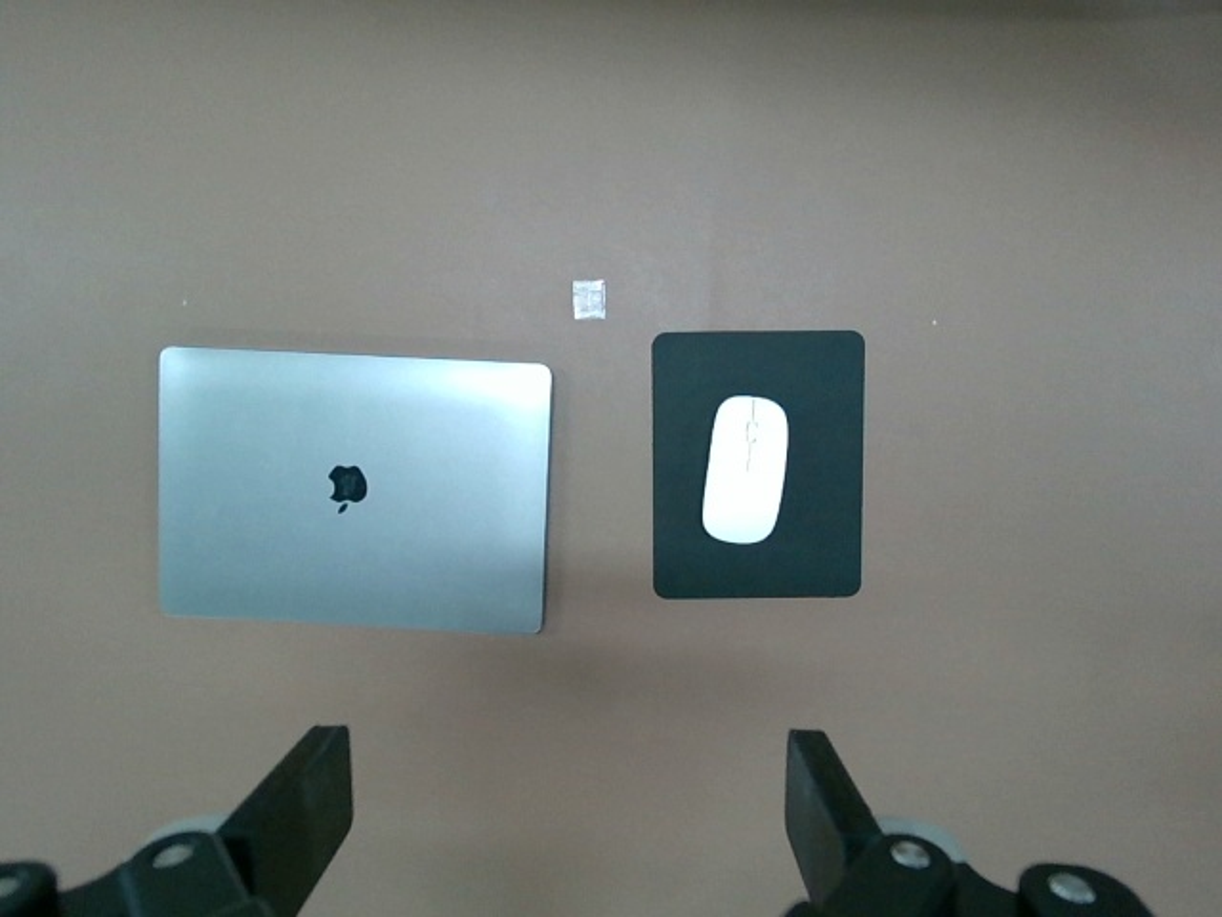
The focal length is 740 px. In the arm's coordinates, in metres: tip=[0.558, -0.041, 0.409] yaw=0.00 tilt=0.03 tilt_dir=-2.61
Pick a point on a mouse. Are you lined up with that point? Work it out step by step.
Mouse: at (747, 467)
Where the gripper would land: (618, 491)
Error right in the picture ≈ 0.101 m
Error up in the picture ≈ 0.017 m
Picture right, in the arm's axes = (cos(yaw), sin(yaw)) = (cos(0.00), sin(0.00)) = (1.000, 0.000)
Picture up, in the arm's axes = (-sin(yaw), cos(yaw)) = (0.000, 1.000)
Move = error right * picture right + error up * picture up = 0.101 * (1.000, 0.000) + 0.017 * (0.000, 1.000) = (0.101, 0.017) m
New position = tip + move = (0.558, -0.041) + (0.101, 0.017) = (0.659, -0.024) m
Distance to move = sqrt(0.101^2 + 0.017^2) = 0.102 m
Lined up (within 0.02 m)? 0.102 >= 0.02, so no
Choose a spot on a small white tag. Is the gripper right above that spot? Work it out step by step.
Small white tag: at (590, 298)
Where the gripper would land: (618, 491)
Error right in the picture ≈ -0.018 m
Error up in the picture ≈ 0.149 m
Picture right, in the arm's axes = (cos(yaw), sin(yaw)) = (cos(0.00), sin(0.00)) = (1.000, 0.000)
Picture up, in the arm's axes = (-sin(yaw), cos(yaw)) = (0.000, 1.000)
Move = error right * picture right + error up * picture up = -0.018 * (1.000, 0.000) + 0.149 * (0.000, 1.000) = (-0.018, 0.149) m
New position = tip + move = (0.558, -0.041) + (-0.018, 0.149) = (0.540, 0.108) m
Distance to move = sqrt((-0.018)^2 + 0.149^2) = 0.150 m
Lined up (within 0.02 m)? 0.150 >= 0.02, so no
